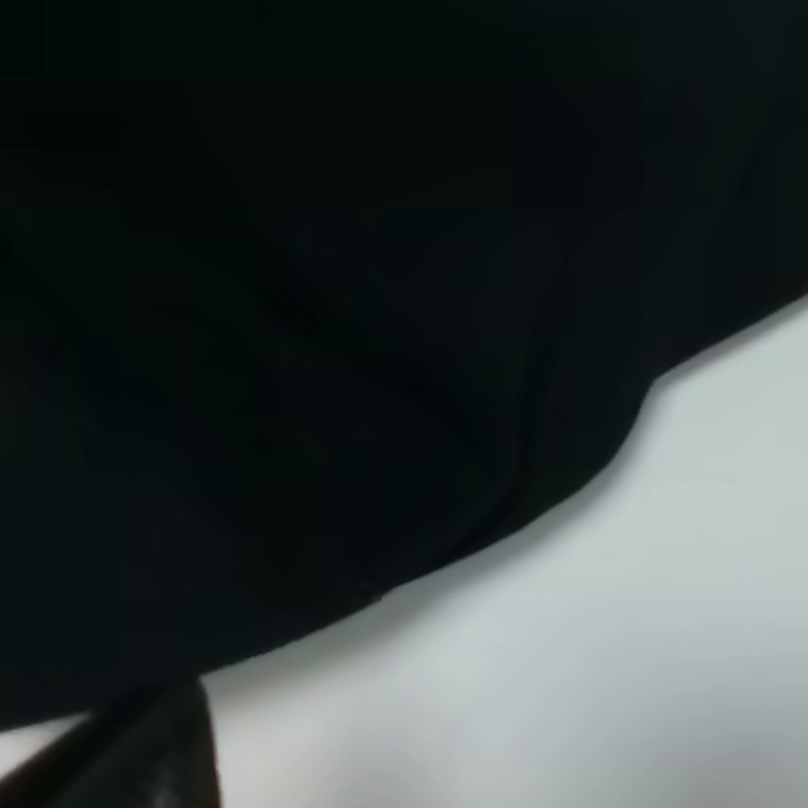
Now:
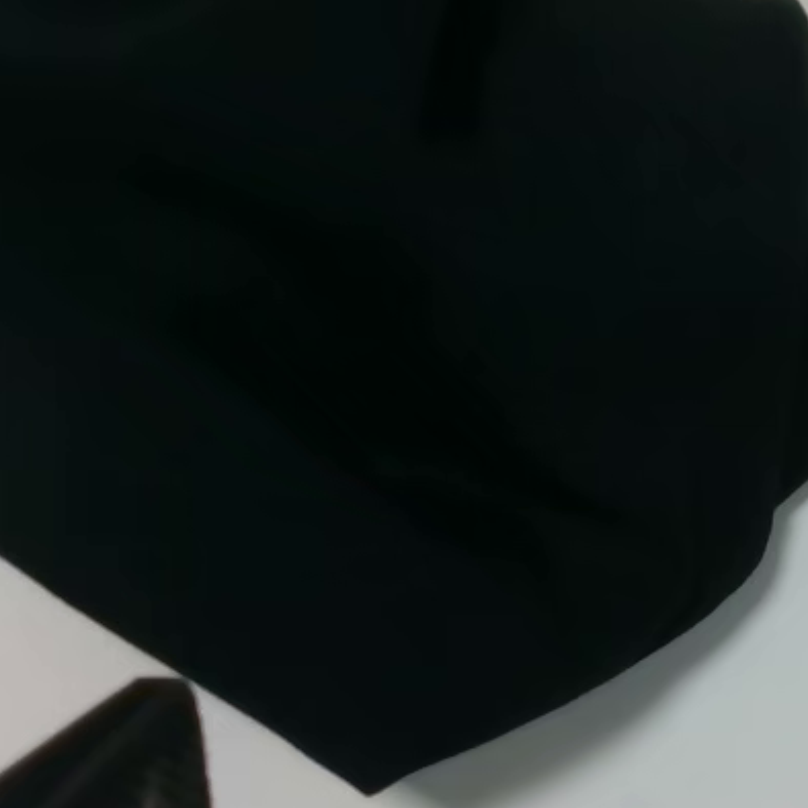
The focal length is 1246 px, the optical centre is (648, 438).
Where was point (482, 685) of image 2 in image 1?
[140, 592]
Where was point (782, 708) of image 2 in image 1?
[596, 651]
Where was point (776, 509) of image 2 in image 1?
[655, 384]
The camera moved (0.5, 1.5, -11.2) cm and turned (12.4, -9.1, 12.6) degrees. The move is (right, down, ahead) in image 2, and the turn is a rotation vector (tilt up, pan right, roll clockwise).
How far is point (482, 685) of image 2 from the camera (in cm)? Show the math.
Same point in image 1: (140, 592)
Lens distortion: small
Corrected for the turn = (140, 592) rotated by (-12.4, 9.1, -12.6) degrees = (410, 951)
Parallax in y = 951 - 685 = 266 px
Pixels from centre = 951 - 438 = 513 px
Depth = (focal length · move down - pixels from centre · move ahead) / parallax = (1246 · 1.5 - 513 · (-11.2)) / 266 = (1869 - (-5745.6)) / 266 = 7614.6 / 266 = 28.6 cm
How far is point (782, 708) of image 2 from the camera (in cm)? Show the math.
Same point in image 1: (596, 651)
Lens distortion: small
Corrected for the turn = (596, 651) rotated by (-12.4, 9.1, -12.6) degrees = (880, 930)
Parallax in y = 930 - 708 = 222 px
Pixels from centre = 930 - 438 = 492 px
Depth = (focal length · move down - pixels from centre · move ahead) / parallax = (1246 · 1.5 - 492 · (-11.2)) / 222 = (1869 - (-5510.4)) / 222 = 7379.4 / 222 = 33.2 cm
